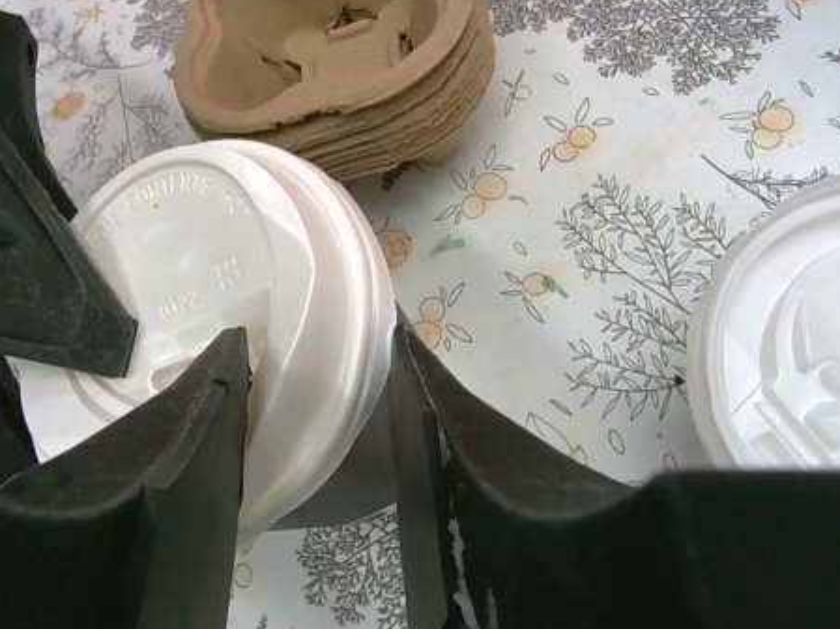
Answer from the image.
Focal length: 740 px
how far till the fingertips are even with the lid seen at (807, 358)
Report lengths in m. Just the number. Answer: 0.010
For the lid seen at (807, 358), what's the left/right correction for the gripper? Report lengths in m. Just the number. Use signs: + is right. Answer: +0.113
